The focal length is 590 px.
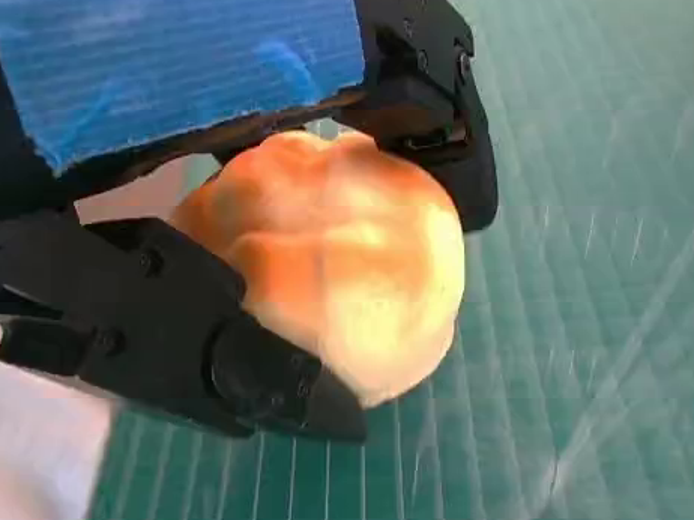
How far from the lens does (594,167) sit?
0.210m

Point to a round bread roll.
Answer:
(328, 262)

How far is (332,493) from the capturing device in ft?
0.503

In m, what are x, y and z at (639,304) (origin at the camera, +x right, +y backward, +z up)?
(0.087, -0.171, -0.013)

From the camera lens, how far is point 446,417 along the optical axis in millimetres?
160

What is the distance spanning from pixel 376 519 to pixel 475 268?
0.084m

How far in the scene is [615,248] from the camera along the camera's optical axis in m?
0.182

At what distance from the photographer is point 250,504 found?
156 millimetres

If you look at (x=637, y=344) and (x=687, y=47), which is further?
(x=687, y=47)

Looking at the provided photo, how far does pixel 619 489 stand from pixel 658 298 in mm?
58

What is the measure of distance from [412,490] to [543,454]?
3.5 centimetres

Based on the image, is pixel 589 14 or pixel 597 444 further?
pixel 589 14

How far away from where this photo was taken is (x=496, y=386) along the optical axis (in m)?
0.163

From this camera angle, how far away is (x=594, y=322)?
16.6cm

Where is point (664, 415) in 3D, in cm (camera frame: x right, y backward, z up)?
(8.2, -14.8, -4.0)

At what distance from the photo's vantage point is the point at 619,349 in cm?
16.2

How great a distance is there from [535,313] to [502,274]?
0.71 inches
